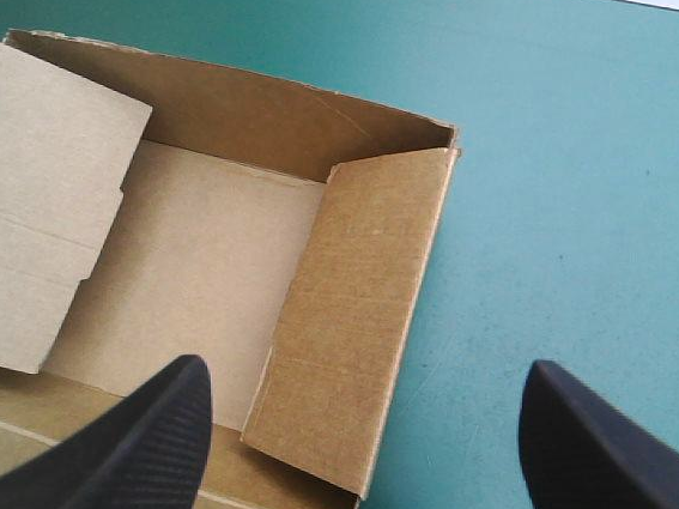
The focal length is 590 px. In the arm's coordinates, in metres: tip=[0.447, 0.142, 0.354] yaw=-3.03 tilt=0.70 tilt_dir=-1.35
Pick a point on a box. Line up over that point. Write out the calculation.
Box: pixel (268, 242)
Where the gripper would land: (393, 434)
Error right in the image ≈ -0.087 m
Error up in the image ≈ 0.127 m
Image right, in the arm's axes = (cos(yaw), sin(yaw)) = (cos(-3.03), sin(-3.03)) = (-0.994, -0.111)
Image up, in the arm's axes = (-sin(yaw), cos(yaw)) = (0.111, -0.994)
Move = error right × image right + error up × image up = -0.087 × (-0.994, -0.111) + 0.127 × (0.111, -0.994) = (0.101, -0.117) m
New position = tip + move = (0.447, 0.142) + (0.101, -0.117) = (0.548, 0.025) m
Length of the move = √(0.101² + (-0.117)²) = 0.155 m
Lined up before the move (within 0.02 m)? 0.155 ≥ 0.02, so no
